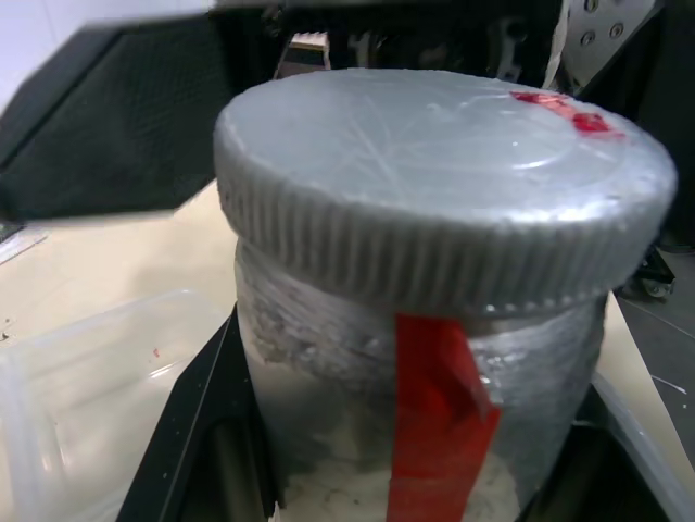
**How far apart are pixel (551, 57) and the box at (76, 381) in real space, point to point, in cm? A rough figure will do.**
Approximately 27cm

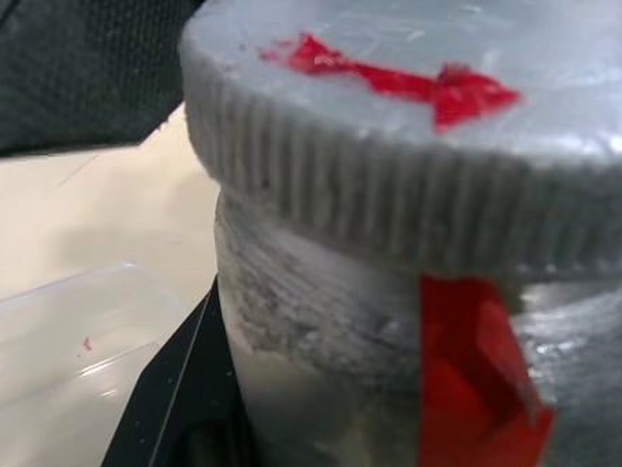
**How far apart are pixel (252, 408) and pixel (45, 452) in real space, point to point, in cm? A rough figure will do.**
Approximately 20cm

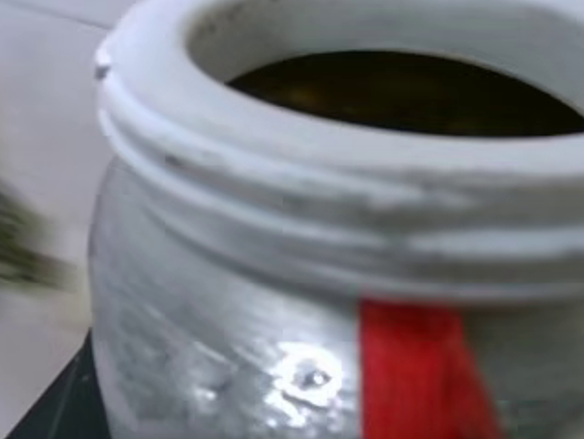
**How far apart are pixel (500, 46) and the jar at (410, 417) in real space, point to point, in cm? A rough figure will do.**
Approximately 3cm

